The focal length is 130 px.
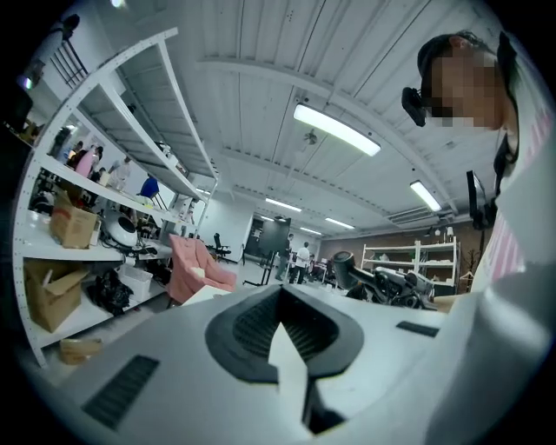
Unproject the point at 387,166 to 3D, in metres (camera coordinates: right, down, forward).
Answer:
(1.992, -1.030, 1.906)

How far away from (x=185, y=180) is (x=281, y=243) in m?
1.984

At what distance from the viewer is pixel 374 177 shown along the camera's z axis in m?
2.315

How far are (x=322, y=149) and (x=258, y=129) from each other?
1.195 meters

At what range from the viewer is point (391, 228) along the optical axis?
12.532ft

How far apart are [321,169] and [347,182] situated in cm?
71.1

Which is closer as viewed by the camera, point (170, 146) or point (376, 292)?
point (376, 292)

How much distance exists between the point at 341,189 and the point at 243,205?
3.684 metres

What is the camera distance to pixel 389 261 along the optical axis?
340.5 centimetres

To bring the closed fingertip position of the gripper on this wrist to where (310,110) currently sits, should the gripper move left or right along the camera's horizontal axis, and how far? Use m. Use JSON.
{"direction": "right", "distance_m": 0.330}

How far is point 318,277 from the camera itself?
5.321 meters

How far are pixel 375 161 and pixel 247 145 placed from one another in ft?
8.239

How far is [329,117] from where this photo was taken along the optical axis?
3.876ft

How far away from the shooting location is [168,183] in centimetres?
137.3

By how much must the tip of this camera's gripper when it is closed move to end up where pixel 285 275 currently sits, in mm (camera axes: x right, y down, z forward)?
(191, 1880, 4385)

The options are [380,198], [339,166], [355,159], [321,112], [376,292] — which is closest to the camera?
[376,292]

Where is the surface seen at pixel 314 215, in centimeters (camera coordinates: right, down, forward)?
(128.5, -23.2, 482.5)

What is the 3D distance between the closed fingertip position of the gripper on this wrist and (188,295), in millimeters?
1306

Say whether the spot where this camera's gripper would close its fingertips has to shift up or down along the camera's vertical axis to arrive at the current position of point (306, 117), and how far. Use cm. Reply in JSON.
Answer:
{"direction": "up", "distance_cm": 126.2}

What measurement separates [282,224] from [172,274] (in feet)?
6.844

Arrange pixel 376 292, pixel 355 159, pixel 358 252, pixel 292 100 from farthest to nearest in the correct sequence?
pixel 358 252 > pixel 355 159 > pixel 292 100 > pixel 376 292

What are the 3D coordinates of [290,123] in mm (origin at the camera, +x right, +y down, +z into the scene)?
(168, -1539, 1764)

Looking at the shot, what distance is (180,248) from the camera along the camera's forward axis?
1051mm

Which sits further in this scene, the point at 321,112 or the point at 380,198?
the point at 380,198

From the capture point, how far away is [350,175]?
2.525 metres

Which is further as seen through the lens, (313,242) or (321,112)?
(313,242)

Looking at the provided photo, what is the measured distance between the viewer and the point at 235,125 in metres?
1.977
